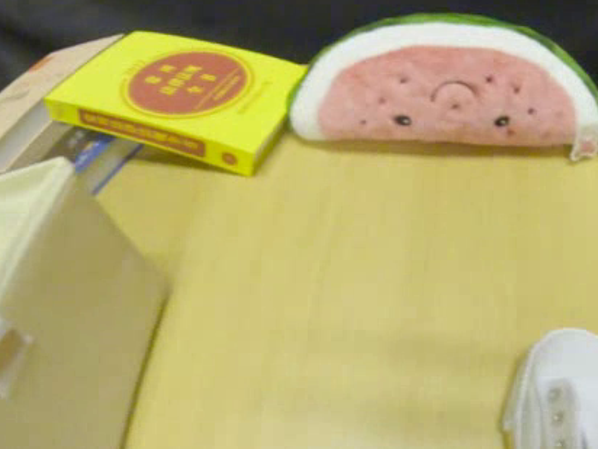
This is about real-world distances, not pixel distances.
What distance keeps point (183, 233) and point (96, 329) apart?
0.514 ft

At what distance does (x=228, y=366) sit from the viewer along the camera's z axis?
12.24 inches

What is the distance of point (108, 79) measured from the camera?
0.466m

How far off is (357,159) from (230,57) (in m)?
0.218

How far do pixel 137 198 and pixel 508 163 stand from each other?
36.4 centimetres

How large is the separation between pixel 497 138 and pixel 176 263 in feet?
1.021

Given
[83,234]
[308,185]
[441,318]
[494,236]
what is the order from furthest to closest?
[308,185] > [494,236] > [441,318] > [83,234]

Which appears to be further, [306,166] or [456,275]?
[306,166]

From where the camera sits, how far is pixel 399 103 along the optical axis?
1.293 feet

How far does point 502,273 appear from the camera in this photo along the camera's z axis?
333 millimetres

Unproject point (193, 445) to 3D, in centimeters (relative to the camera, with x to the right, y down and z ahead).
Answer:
(-7.6, 15.8, 27.0)

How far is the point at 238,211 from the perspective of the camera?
42.2 cm

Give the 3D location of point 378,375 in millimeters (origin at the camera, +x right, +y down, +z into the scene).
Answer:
(51, 114, 291)

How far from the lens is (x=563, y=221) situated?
0.360 metres

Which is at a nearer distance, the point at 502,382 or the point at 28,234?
the point at 28,234

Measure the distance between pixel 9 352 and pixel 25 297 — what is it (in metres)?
0.033

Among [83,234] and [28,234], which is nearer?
[28,234]

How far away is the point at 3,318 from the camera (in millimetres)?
195

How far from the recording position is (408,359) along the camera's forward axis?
0.969 feet

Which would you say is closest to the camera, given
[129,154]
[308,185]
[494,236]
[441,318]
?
[441,318]

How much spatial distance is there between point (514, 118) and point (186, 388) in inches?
14.61

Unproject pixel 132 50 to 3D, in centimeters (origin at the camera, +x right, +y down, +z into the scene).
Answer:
(-20.7, -25.6, 50.4)

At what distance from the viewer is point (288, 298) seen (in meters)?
0.346
